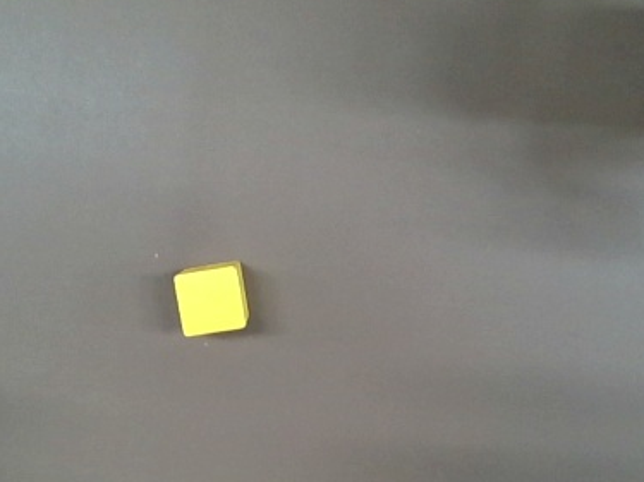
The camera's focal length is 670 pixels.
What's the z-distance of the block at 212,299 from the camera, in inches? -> That's 19.9 in.
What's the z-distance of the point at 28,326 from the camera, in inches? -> That's 21.5 in.
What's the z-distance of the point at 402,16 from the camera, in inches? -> That's 21.6 in.
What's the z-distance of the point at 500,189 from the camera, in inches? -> That's 22.2 in.
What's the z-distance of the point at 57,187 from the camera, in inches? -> That's 21.3 in.
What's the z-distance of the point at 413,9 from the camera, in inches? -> That's 21.6 in.
